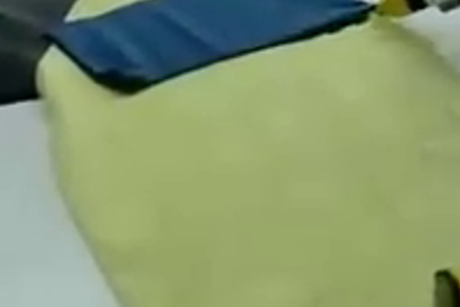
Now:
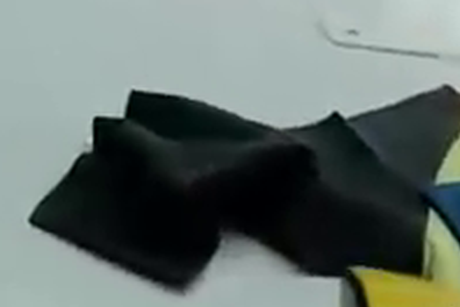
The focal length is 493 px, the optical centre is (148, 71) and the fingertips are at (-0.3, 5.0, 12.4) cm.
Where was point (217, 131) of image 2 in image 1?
out of view
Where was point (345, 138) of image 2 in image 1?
out of view
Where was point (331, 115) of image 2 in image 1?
out of view
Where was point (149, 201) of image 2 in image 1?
out of view
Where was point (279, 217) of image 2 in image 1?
out of view
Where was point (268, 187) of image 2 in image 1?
out of view
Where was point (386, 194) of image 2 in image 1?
[6, 41]
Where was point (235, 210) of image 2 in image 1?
out of view
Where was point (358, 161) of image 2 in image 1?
out of view
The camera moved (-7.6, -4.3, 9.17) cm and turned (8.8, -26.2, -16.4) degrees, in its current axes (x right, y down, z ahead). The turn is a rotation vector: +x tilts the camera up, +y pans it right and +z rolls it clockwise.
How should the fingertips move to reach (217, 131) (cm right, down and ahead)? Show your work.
In image 1: out of view, so can't triangulate
Estimated depth ≈ 24.9 cm
Right of the camera = (x − centre x) × depth ÷ focal length = (217 − 148) × 24.9 ÷ 493 = 3.5 cm
Down from the camera = (y − centre y) × depth ÷ focal length = (131 − 71) × 24.9 ÷ 493 = 3.0 cm
Offset = (right, down, depth) − fingertips = (3.5, 3.0, 24.9) − (-0.3, 5.0, 12.4) = (3.8, -2.0, 12.5) cm
Would the fingertips close on that exact spot? no
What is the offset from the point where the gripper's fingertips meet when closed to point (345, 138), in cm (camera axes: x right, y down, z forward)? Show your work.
In image 1: out of view, so can't triangulate
Estimated depth ≈ 29.9 cm
Right of the camera ≈ 12.7 cm
Down from the camera ≈ 4.3 cm
Offset = (right, down, depth) − fingertips = (12.7, 4.3, 29.9) − (-0.3, 5.0, 12.4) = (13.0, -0.7, 17.5) cm
Would the fingertips close on that exact spot? no
